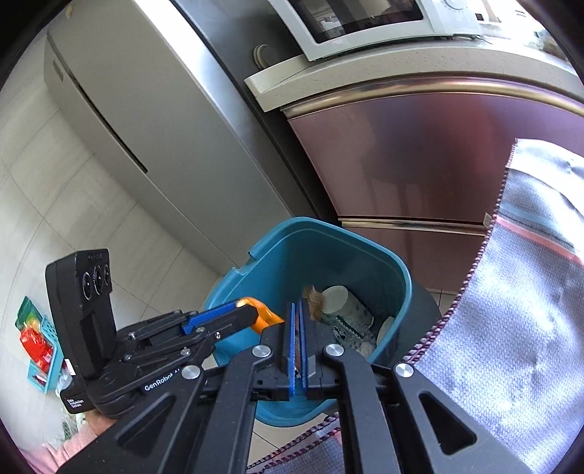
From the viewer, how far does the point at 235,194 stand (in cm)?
54.1

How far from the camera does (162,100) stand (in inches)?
13.28

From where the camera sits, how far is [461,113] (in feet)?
0.738

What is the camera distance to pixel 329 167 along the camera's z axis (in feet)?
1.555

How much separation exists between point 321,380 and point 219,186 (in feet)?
1.815

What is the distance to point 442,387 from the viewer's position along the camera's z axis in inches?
2.73

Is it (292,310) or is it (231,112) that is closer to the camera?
(292,310)

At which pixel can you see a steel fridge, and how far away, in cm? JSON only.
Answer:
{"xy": [138, 120], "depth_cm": 40.8}

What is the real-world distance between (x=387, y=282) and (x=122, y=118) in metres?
0.739

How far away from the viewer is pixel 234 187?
52.1 cm

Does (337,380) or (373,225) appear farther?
(373,225)

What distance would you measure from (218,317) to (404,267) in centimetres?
15.0

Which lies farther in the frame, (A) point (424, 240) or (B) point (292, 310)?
(A) point (424, 240)

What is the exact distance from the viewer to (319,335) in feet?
0.307

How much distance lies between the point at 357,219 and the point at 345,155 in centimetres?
19.0

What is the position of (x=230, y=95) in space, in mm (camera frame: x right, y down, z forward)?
(-124, -309, 350)

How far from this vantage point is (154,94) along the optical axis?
326mm

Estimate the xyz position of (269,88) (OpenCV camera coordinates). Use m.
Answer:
(-0.050, -0.347, 0.380)
